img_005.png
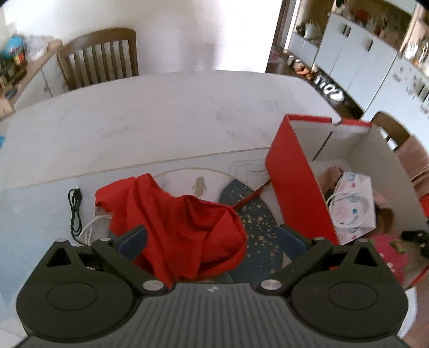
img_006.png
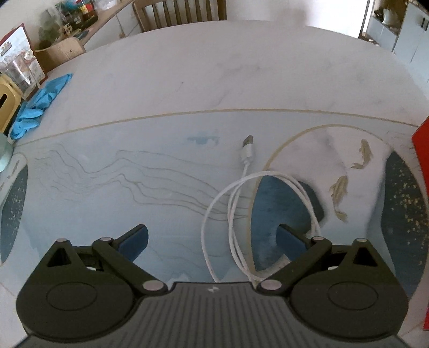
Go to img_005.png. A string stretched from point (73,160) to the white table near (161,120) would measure 0.190 metres.
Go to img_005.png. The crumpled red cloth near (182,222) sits 0.230 metres from the camera.
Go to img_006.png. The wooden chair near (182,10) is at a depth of 0.738 metres.
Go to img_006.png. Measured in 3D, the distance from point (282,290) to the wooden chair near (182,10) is 1.132 metres.
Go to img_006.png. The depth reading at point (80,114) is 0.273 metres.
